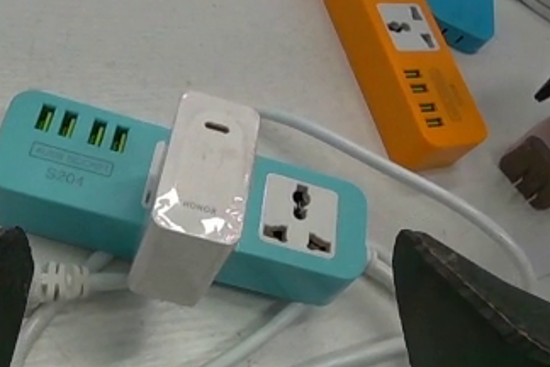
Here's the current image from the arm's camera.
[request] If the camera image were mistakenly flipped horizontally, would the teal power strip at (67, 165) appear to the right or left of the gripper?
[reply] right
[request] If a flashlight at the white charger plug were aimed straight at the teal power strip at (67, 165), which way across the photo would its beam point, right or left?
[reply] left
[request] Should I advise someone starting from the orange power strip at (428, 123) to search to the right in the image for the white charger plug?
[reply] no
[request] If y coordinates were measured upward from the bottom edge of the photo, which of the white charger plug or the orange power strip at (428, 123) would have the larger y?
[reply] the orange power strip
[request] Towing the orange power strip at (428, 123) and the white charger plug away from the lens together, is the orange power strip at (428, 123) the trailing one?
[reply] no
